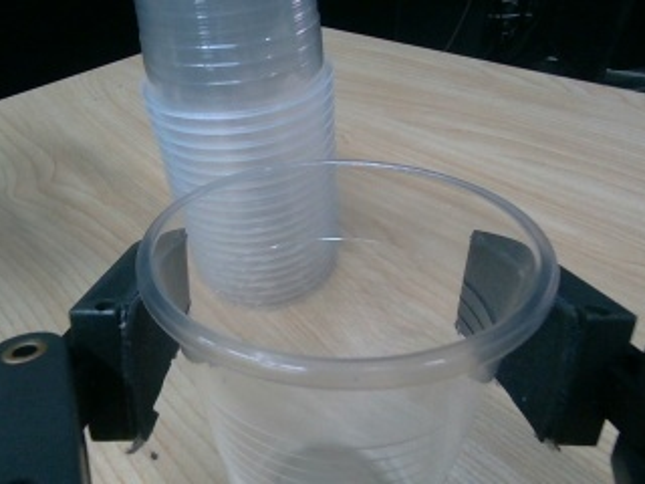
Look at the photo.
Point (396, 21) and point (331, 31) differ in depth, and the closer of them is point (331, 31).
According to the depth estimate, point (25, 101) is 15.3 inches from the camera.
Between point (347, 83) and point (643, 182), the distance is 8.9 inches.
